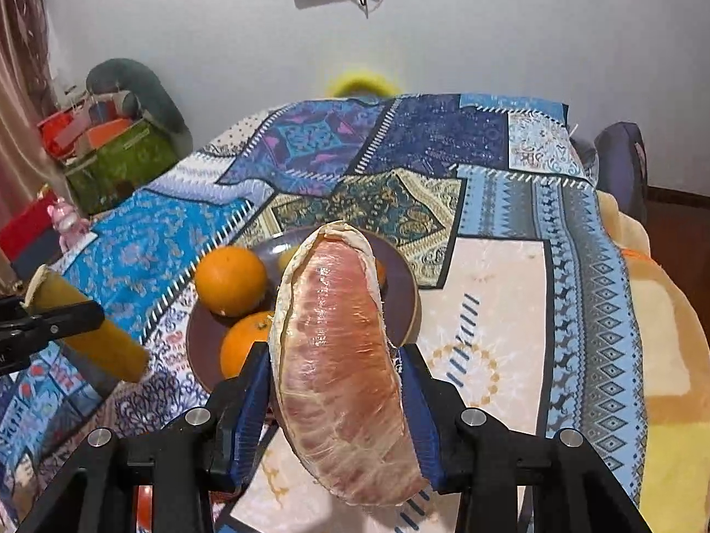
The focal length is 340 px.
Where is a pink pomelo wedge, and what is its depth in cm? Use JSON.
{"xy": [337, 406], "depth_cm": 9.9}
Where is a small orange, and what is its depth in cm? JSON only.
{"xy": [230, 274], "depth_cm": 26.7}
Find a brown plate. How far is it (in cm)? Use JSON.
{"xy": [206, 329], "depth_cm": 27.8}
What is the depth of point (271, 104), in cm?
132.8
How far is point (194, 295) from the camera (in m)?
0.319
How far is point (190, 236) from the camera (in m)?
0.405
